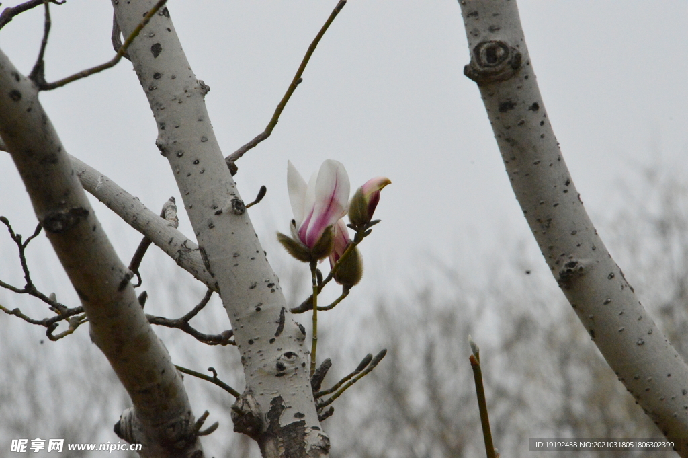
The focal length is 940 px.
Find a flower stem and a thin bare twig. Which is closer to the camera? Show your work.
Flower stem: at (314, 316), depth ≈ 68.2 cm
Thin bare twig: at (193, 331), depth ≈ 80.4 cm
Comparison: 68.2 < 80.4
Closer to the camera: flower stem
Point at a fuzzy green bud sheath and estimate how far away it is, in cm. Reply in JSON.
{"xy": [366, 200], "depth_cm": 70.2}
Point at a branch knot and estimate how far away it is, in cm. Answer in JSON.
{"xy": [492, 62], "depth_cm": 68.0}
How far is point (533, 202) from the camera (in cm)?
70.3
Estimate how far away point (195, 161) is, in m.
0.716
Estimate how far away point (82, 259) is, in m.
0.552
